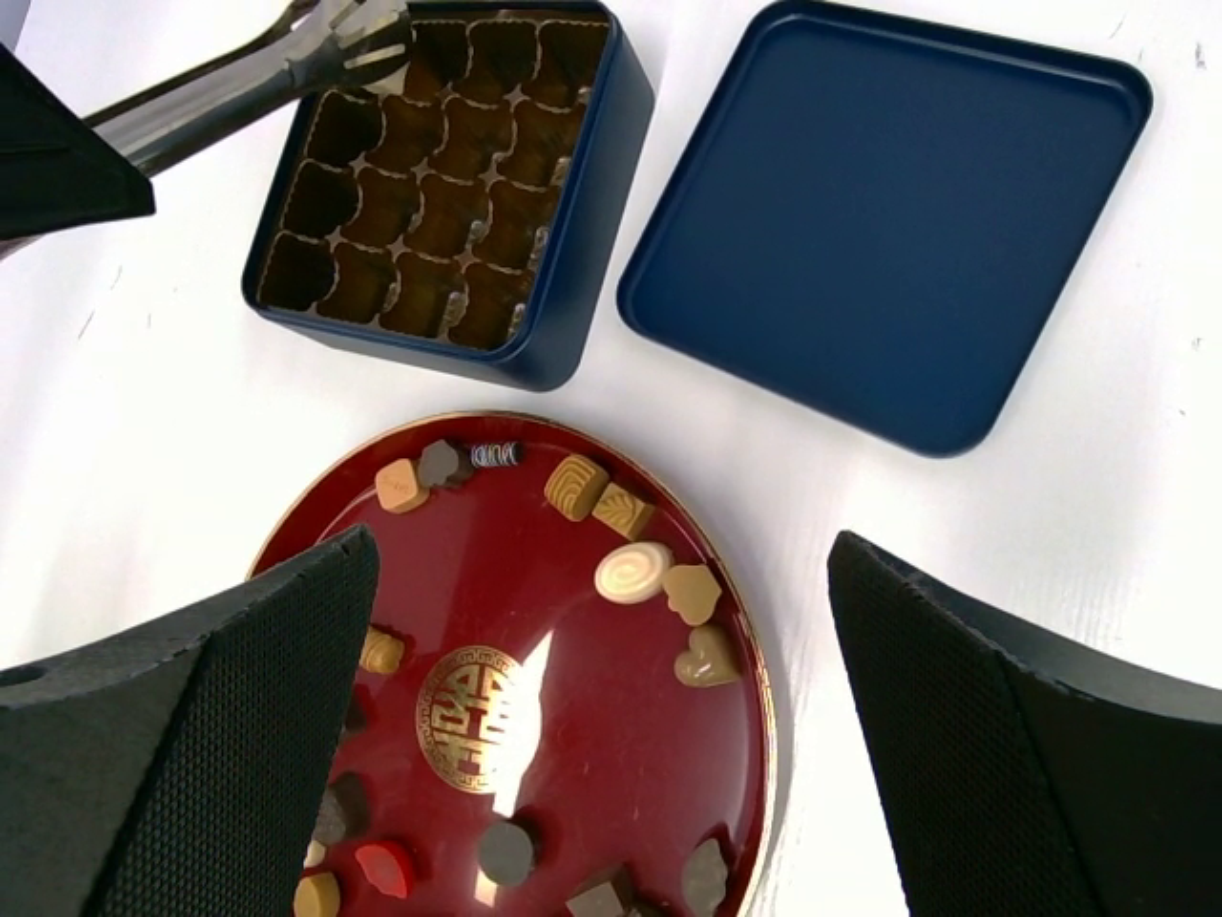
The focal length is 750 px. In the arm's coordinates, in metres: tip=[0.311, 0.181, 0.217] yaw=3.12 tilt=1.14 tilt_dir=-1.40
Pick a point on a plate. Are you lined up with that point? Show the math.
Plate: pixel (575, 736)
Going straight down, the gripper lands at: (774, 595)
Error right in the image ≈ -0.094 m
Error up in the image ≈ -0.065 m
Image right, in the arm's axes = (cos(yaw), sin(yaw)) = (cos(3.12), sin(3.12)) = (-1.000, 0.022)
Image up, in the arm's axes = (-sin(yaw), cos(yaw)) = (-0.022, -1.000)
Move = error right × image right + error up × image up = -0.094 × (-1.000, 0.022) + (-0.065) × (-0.022, -1.000) = (0.095, 0.063) m
New position = tip + move = (0.311, 0.181) + (0.095, 0.063) = (0.406, 0.244) m
Distance to move = √(0.095² + 0.063²) = 0.114 m
Lined up (within 0.02 m)? 0.114 ≥ 0.02, so no
